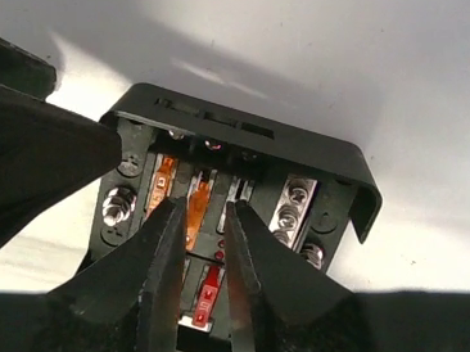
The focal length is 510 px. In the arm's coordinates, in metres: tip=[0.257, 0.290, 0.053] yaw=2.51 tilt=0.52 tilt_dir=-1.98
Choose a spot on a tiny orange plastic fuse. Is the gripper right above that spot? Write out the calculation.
Tiny orange plastic fuse: pixel (163, 174)
Where the gripper would land: (201, 192)
Gap right in the picture ≈ -0.012 m
Gap up in the picture ≈ 0.006 m
Picture right, in the arm's axes = (cos(yaw), sin(yaw)) = (cos(2.51), sin(2.51)) = (-0.807, 0.590)
Picture up, in the arm's axes = (-sin(yaw), cos(yaw)) = (-0.590, -0.807)
Move = gap right × picture right + gap up × picture up = -0.012 × (-0.807, 0.590) + 0.006 × (-0.590, -0.807) = (0.006, -0.012) m
New position = tip + move = (0.257, 0.290) + (0.006, -0.012) = (0.263, 0.278) m
Length of the move = √(0.006² + (-0.012)²) = 0.013 m
Lined up (within 0.02 m)? 0.013 < 0.02, so yes
